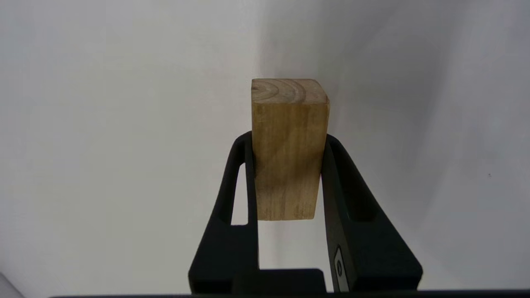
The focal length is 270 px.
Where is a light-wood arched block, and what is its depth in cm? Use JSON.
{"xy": [288, 149], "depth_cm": 10.8}
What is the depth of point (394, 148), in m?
0.156
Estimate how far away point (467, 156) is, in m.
0.151
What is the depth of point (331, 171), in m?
0.097
